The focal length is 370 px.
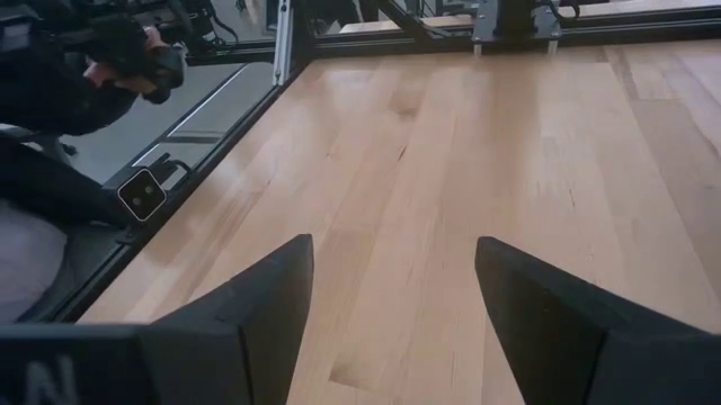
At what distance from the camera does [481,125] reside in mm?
432

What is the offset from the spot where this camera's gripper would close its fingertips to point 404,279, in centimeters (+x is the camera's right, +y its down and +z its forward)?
(2.5, 4.3, 17.8)

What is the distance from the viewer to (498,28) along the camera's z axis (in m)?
0.571

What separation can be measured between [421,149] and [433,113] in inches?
3.21

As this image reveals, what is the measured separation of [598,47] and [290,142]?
0.467 meters

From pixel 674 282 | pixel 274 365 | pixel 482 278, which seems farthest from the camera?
pixel 674 282

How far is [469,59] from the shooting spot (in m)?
0.578

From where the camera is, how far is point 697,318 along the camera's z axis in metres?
0.229

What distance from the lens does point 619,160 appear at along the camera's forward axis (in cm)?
34.8

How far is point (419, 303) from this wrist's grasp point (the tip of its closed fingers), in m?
0.174

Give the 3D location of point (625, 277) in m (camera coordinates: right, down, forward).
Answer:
(0.189, 0.054, 0.257)

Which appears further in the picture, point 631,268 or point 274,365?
point 631,268

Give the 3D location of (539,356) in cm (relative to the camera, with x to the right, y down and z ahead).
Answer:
(3.8, 3.3, 7.8)

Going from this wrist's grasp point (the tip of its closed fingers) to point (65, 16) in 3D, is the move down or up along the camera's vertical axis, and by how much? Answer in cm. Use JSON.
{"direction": "up", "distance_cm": 16.2}

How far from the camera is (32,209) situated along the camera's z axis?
359 millimetres

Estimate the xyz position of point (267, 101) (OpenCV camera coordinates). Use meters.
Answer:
(-0.143, -0.155, 0.573)

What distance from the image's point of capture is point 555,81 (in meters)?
0.480

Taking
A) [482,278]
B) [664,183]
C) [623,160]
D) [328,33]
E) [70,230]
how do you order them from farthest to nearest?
[328,33] → [70,230] → [623,160] → [664,183] → [482,278]

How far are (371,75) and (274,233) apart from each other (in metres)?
0.349

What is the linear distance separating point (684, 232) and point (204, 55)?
806mm

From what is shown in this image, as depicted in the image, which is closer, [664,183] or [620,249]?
[620,249]

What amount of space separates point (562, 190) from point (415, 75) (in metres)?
0.314

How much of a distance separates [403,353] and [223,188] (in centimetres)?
28.3

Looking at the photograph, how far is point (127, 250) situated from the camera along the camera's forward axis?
361mm

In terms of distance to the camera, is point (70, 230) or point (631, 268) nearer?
point (631, 268)

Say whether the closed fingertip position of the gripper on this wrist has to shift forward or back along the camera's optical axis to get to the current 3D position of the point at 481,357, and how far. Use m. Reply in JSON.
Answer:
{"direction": "forward", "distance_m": 0.124}

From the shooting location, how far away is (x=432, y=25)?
0.686m
